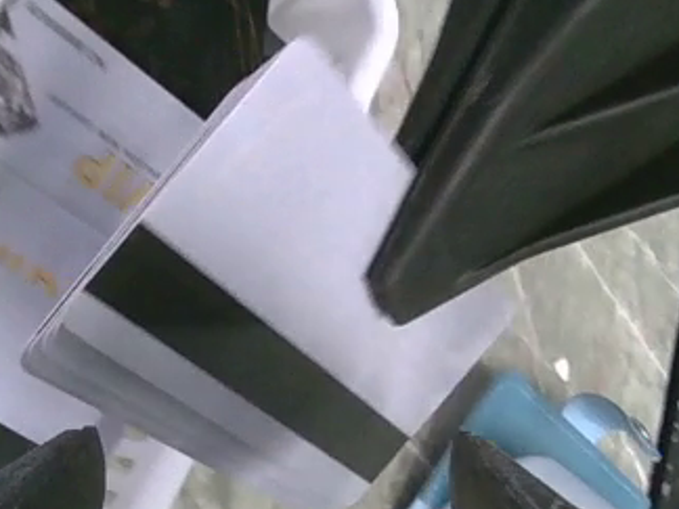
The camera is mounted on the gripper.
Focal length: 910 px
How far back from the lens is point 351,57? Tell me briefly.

Point 351,57 sits about 11.4 inches away.

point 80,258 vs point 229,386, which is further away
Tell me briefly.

Point 80,258.

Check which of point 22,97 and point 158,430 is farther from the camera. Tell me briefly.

Point 22,97 is further away.

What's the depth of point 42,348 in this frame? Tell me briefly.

It's roughly 5.0 inches from the lens.

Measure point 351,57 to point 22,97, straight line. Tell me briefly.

It's about 4.0 inches.

